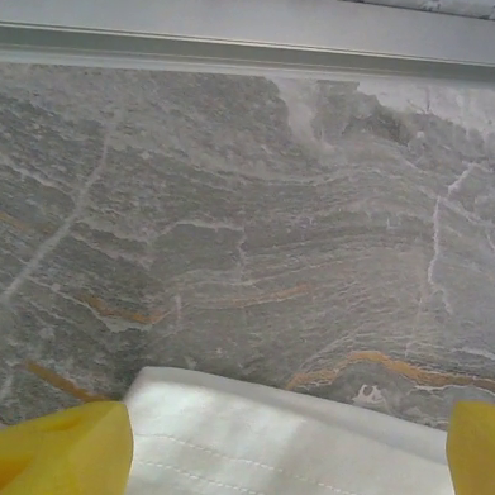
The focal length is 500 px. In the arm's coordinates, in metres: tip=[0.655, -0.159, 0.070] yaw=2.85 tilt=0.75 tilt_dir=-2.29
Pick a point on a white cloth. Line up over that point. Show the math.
White cloth: pixel (241, 463)
Going straight down, the gripper lands at: (235, 408)
Error right in the picture ≈ 0.002 m
Error up in the picture ≈ -0.014 m
Picture right, in the arm's axes = (cos(yaw), sin(yaw)) = (cos(2.85), sin(2.85)) = (-0.958, 0.287)
Picture up, in the arm's axes = (-sin(yaw), cos(yaw)) = (-0.287, -0.958)
Move = error right × picture right + error up × picture up = 0.002 × (-0.958, 0.287) + (-0.014) × (-0.287, -0.958) = (0.002, 0.014) m
Target = tip + move = (0.655, -0.159) + (0.002, 0.014) = (0.657, -0.145) m
Length of the move = √(0.002² + 0.014²) = 0.014 m
Lined up to begin with (within 0.02 m)? 0.014 < 0.02, so yes
